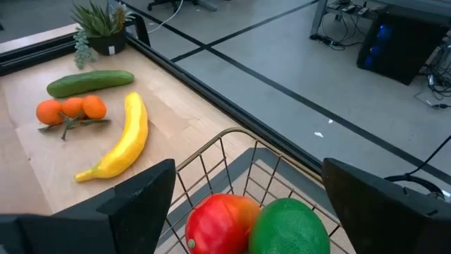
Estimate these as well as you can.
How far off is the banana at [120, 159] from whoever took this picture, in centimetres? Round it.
33 cm
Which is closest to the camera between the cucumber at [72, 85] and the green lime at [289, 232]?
The green lime
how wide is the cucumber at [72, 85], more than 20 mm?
Yep
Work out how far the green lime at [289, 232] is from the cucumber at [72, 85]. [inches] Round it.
19 in
